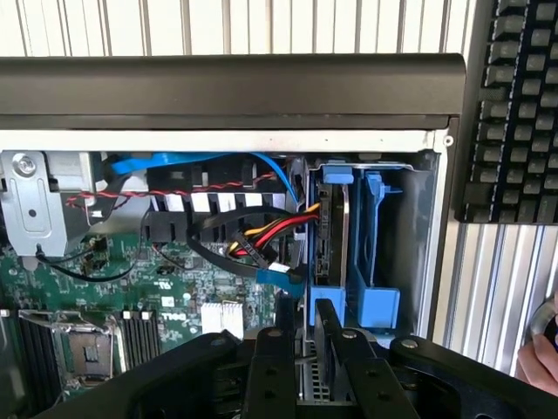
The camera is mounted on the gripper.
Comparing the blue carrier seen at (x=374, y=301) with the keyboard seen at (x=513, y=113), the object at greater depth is the keyboard.
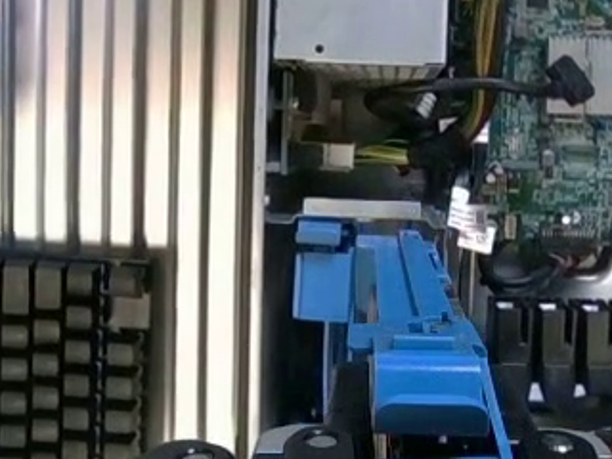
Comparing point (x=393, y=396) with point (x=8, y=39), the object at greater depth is point (x=8, y=39).
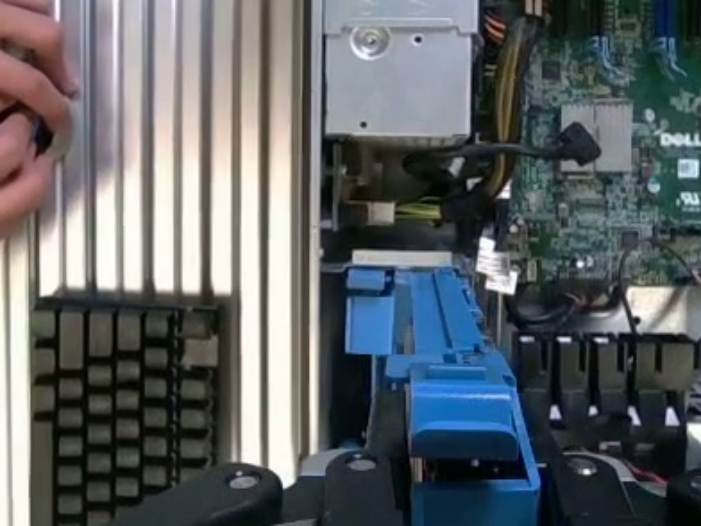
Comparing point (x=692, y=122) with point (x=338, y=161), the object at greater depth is point (x=692, y=122).
